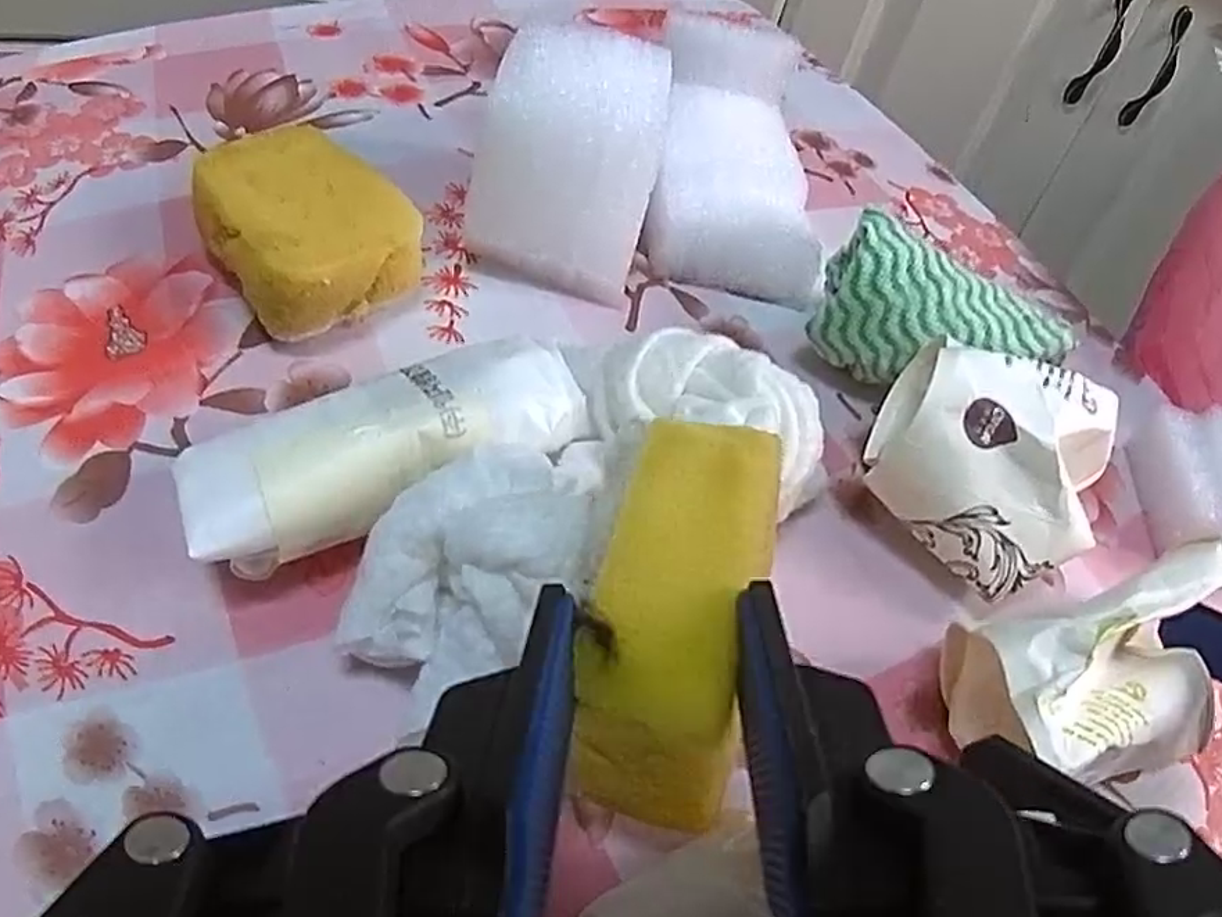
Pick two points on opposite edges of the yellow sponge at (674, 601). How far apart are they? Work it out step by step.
Actual size: about 7.0 cm
Edge pixels: (631, 818), (710, 425)
Size in the image = sqrt((710 - 631)^2 + (818 - 425)^2) = 401 px
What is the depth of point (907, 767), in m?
0.077
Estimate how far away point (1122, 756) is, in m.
0.167
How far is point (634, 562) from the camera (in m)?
0.132
